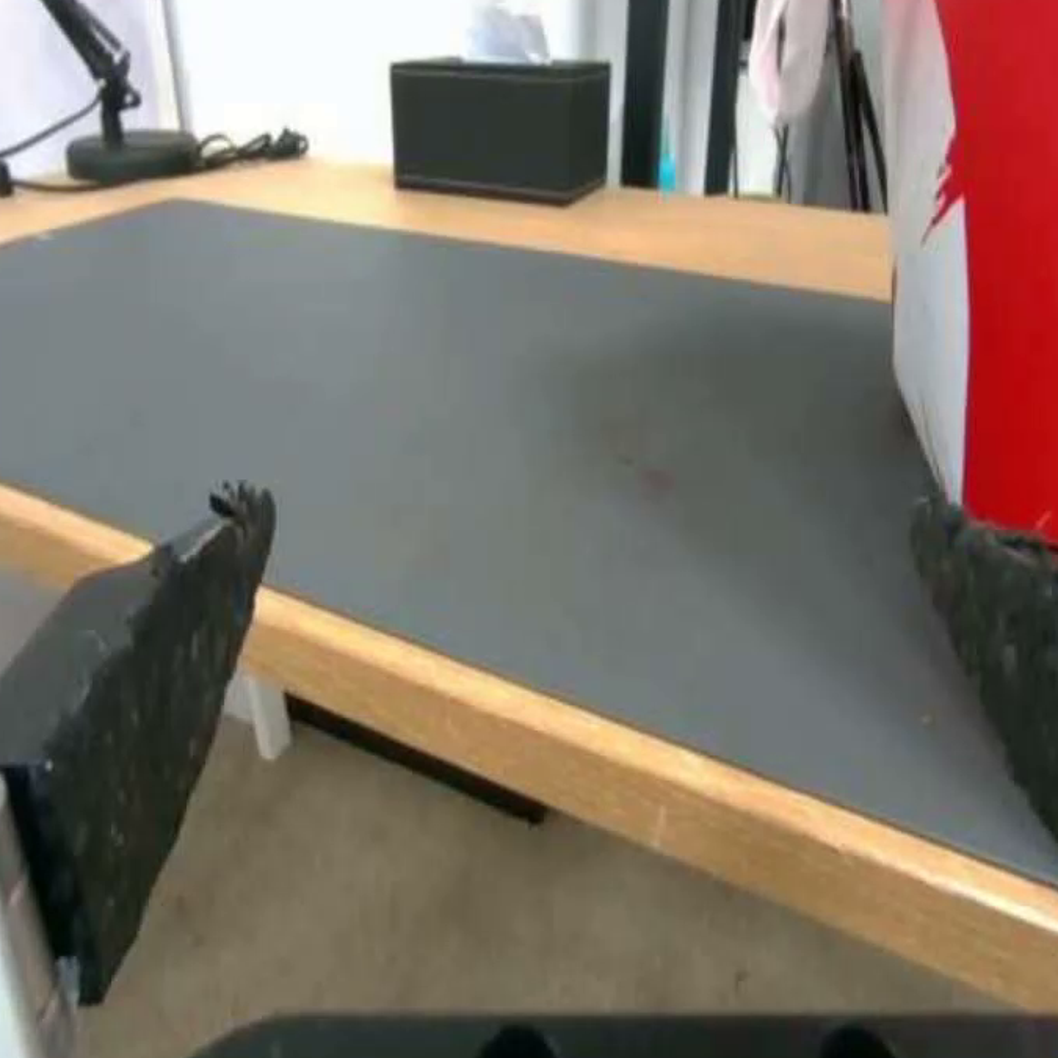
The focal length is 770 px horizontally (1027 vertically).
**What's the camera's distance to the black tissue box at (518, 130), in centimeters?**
About 75.3 cm.

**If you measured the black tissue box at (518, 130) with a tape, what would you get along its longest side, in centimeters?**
About 22.5 cm.

